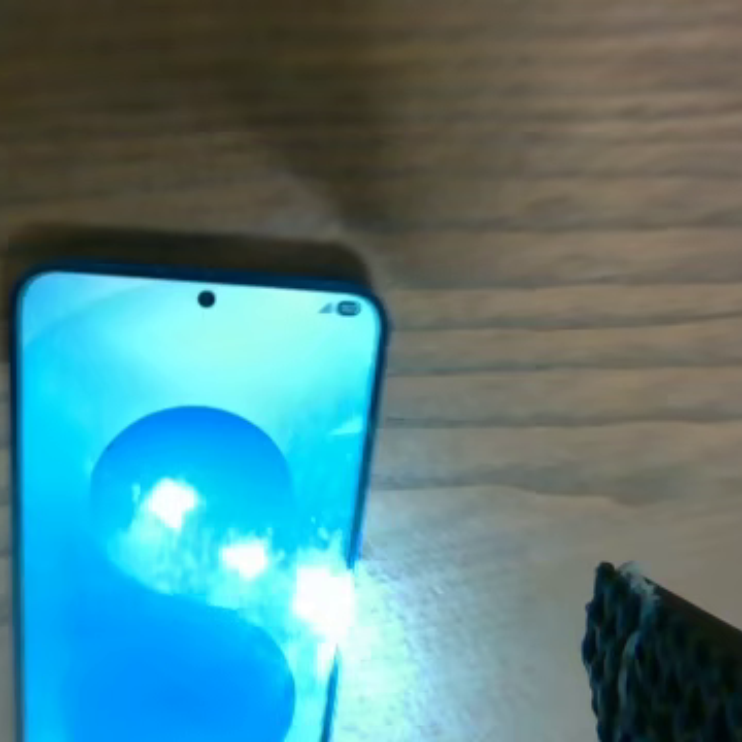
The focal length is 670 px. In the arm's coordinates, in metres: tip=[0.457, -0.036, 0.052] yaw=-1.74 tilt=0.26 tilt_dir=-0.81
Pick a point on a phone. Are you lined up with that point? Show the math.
Phone: pixel (196, 374)
Going straight down, the gripper lands at: (236, 474)
Offset right in the image ≈ -0.008 m
Offset up in the image ≈ 0.022 m
Image right, in the arm's axes = (cos(yaw), sin(yaw)) = (cos(-1.74), sin(-1.74)) = (-0.168, -0.986)
Image up, in the arm's axes = (-sin(yaw), cos(yaw)) = (0.986, -0.168)
Move = offset right × image right + offset up × image up = -0.008 × (-0.168, -0.986) + 0.022 × (0.986, -0.168) = (0.023, 0.004) m
New position = tip + move = (0.457, -0.036) + (0.023, 0.004) = (0.480, -0.032) m
Distance to move = √(0.023² + 0.004²) = 0.023 m
Lined up (within 0.02 m)? 0.023 ≥ 0.02, so no
